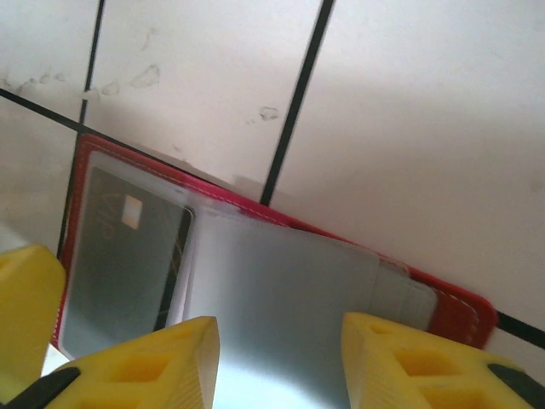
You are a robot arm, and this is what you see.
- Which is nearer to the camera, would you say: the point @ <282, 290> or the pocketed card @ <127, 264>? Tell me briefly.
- The point @ <282, 290> sits closer.
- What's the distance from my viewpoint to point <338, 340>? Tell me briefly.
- It's about 9.5 cm away.
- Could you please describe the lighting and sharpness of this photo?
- The photo is slightly soft and grainy, with uneven lighting, a shadow across the scene and a bright reflection near the bottom.
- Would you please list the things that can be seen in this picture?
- There is an open red card holder with clear pockets and a dark card inside, yellow gripper fingers, and pale tiles with dark joints.
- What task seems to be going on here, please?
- Possibly grasping or handling a card holder.
